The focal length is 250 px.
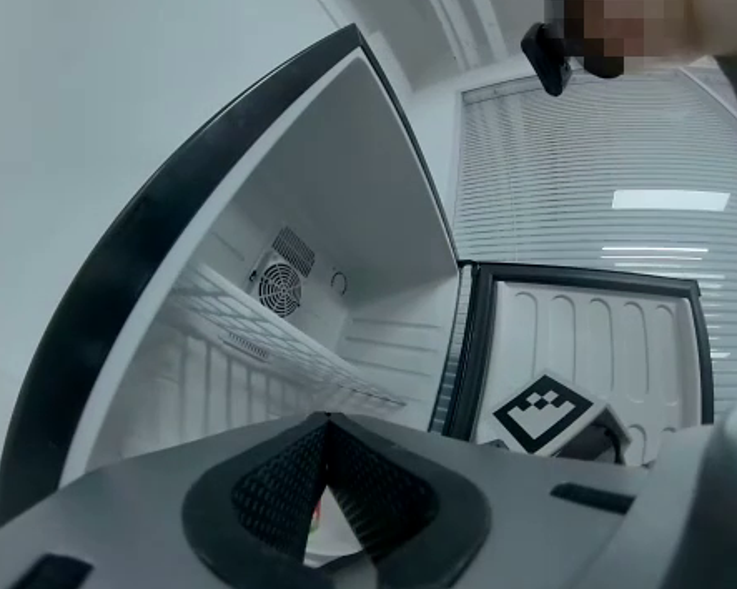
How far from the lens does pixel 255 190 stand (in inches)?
12.55

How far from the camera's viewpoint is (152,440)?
19.9 centimetres

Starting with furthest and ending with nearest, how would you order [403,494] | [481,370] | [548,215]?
[548,215], [481,370], [403,494]

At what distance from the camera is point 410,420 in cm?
35.4

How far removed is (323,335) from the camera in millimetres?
453

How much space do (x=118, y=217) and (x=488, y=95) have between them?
58.89 inches

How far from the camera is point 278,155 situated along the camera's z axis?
0.951ft

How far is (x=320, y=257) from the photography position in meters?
0.446

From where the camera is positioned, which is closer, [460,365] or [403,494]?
[403,494]

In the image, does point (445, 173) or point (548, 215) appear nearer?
point (548, 215)

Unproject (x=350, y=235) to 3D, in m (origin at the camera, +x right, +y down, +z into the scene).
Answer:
(-0.029, -0.098, 0.408)

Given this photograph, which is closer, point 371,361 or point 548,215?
point 371,361

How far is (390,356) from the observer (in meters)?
0.423

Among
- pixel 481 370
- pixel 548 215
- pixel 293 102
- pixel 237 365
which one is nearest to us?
pixel 293 102

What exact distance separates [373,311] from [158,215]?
43.0 cm

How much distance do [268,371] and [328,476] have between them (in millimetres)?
292

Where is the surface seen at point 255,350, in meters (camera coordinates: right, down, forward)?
(-0.161, 0.082, 0.334)

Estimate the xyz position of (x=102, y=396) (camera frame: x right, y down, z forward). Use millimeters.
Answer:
(-85, 35, 51)

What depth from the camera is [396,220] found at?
14.33 inches

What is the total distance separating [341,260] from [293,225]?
122 millimetres

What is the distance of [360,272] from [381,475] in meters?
0.435

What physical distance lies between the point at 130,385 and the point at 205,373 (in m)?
0.093

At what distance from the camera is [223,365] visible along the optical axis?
0.290 m
